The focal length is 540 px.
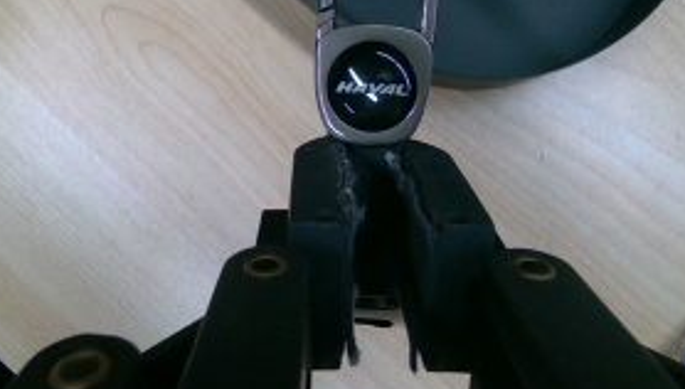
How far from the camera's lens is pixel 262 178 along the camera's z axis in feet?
0.717

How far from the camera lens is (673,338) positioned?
22.5cm

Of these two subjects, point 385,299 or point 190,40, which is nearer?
point 385,299

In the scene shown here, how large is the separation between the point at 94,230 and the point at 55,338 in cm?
4.8

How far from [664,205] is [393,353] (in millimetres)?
126

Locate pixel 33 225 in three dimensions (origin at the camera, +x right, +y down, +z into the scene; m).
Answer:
(-0.129, 0.013, 0.218)

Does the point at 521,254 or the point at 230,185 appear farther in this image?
the point at 230,185

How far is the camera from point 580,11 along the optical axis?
0.214m

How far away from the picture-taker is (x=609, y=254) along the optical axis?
222 mm

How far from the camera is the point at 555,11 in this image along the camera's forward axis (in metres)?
0.214

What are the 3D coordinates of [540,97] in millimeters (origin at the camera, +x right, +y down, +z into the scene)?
(80, -40, 218)

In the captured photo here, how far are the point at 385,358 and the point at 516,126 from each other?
108mm

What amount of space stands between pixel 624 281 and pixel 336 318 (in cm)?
18.5

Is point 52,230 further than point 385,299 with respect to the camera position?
Yes

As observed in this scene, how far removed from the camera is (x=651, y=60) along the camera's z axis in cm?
21.8

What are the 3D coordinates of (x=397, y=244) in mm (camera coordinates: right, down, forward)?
(9, 8, 91)

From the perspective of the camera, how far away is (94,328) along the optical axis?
0.221m

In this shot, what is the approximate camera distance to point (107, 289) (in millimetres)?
220

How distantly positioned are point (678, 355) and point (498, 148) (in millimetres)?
112

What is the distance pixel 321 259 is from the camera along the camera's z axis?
0.077 m

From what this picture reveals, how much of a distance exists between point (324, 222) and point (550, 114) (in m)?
0.171
